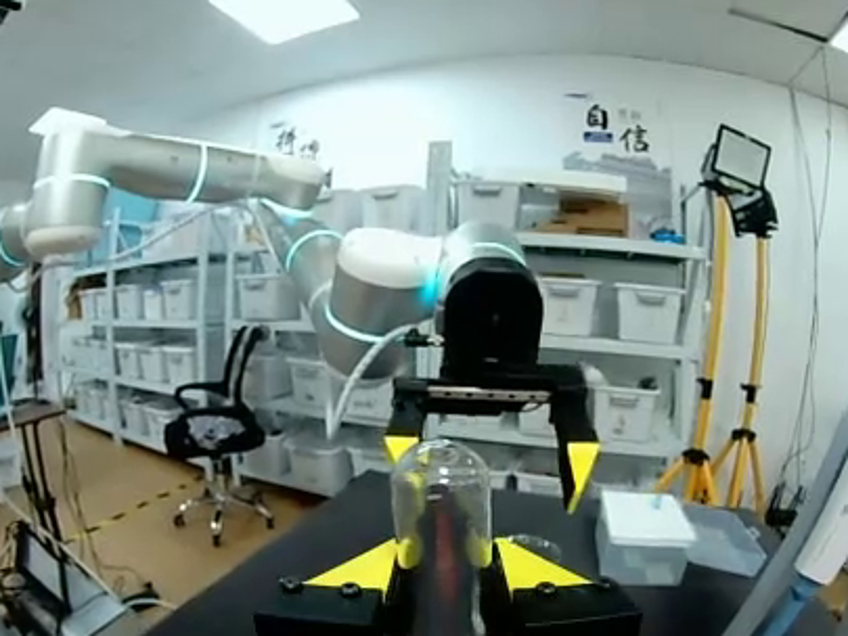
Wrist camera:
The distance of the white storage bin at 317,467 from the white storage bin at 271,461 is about 33.2 centimetres.
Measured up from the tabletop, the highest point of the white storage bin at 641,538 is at 6.5 centimetres.
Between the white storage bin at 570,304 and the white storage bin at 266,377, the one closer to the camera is the white storage bin at 570,304.
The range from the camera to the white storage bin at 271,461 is 223.7 centimetres.
